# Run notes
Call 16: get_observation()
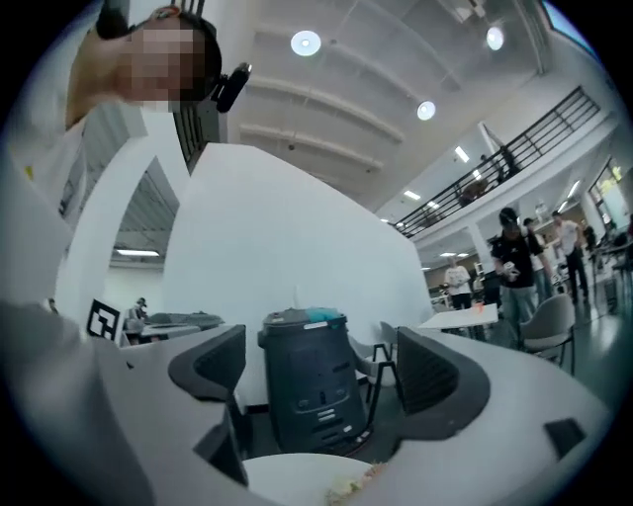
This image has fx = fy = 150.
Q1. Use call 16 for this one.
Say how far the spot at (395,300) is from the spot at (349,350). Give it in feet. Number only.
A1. 4.9

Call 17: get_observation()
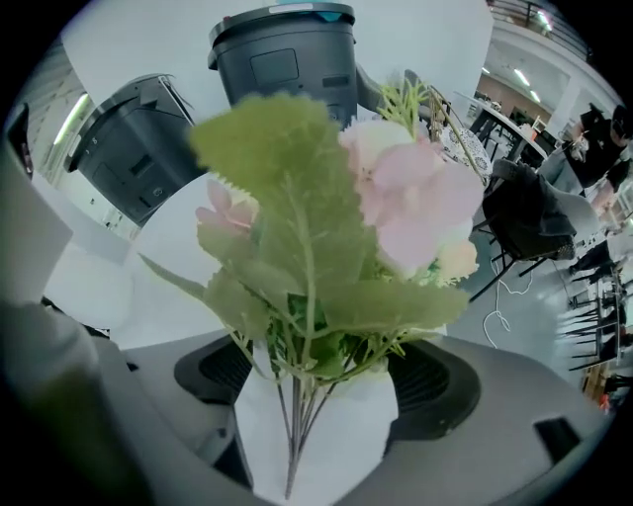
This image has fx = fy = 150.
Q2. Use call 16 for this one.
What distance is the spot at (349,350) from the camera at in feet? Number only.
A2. 2.8

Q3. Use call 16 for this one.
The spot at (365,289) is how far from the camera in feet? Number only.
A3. 6.1

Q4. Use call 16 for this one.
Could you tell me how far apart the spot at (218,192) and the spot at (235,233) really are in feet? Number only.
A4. 2.2

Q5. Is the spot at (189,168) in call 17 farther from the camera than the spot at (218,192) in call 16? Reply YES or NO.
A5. NO.

